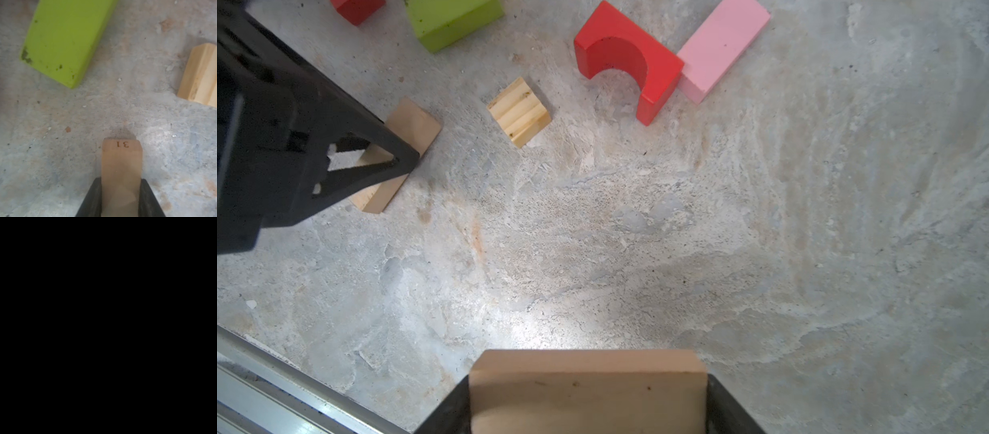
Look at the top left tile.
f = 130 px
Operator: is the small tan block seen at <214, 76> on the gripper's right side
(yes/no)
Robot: yes
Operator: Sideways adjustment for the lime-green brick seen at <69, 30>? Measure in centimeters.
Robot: 2.3 centimeters to the left
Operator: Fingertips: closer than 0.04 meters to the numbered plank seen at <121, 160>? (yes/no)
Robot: yes
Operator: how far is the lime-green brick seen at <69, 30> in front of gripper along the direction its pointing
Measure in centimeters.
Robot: 1.4 centimeters
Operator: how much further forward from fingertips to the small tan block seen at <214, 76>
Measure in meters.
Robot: 0.013 meters
